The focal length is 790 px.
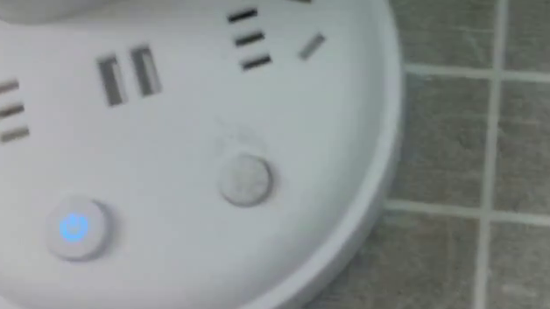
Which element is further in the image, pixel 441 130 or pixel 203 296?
pixel 441 130

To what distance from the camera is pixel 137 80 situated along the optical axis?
0.202 metres

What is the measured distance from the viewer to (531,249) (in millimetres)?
202

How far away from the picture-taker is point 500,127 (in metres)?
0.211

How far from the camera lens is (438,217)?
0.208 m

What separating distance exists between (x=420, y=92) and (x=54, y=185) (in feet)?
0.322

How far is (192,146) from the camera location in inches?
7.68

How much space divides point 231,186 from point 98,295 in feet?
0.133

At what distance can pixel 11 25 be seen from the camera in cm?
21.2

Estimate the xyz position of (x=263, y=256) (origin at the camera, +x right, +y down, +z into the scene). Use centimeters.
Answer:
(-0.3, 2.4, 18.6)

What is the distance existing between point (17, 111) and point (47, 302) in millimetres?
48

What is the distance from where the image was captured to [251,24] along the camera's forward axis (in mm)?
200

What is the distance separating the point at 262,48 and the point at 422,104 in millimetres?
49

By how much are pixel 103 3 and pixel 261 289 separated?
8.3 cm

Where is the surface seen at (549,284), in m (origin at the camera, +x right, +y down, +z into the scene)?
(0.071, 0.034, 0.199)

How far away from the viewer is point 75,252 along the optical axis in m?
0.192

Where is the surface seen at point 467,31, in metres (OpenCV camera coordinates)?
(0.053, -0.034, 0.219)

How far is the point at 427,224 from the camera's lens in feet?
0.685

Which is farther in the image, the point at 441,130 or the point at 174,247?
the point at 441,130

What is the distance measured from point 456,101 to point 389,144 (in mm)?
36
